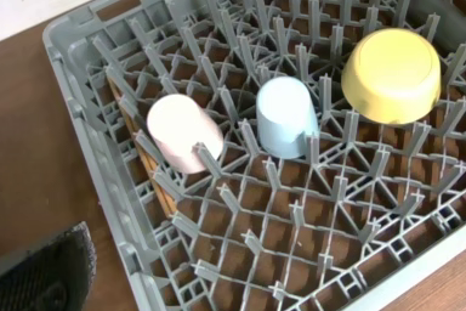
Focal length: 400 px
### Would choosing the blue cup at pixel column 285, row 106 be an error if the request was for whichever of the blue cup at pixel column 285, row 106 and the pink cup at pixel column 180, row 124 is further right in the image?
no

### If the photo is rotated 180 degrees, on which side of the pink cup at pixel column 180, row 124 does the blue cup at pixel column 285, row 106 appear, right or left?
left

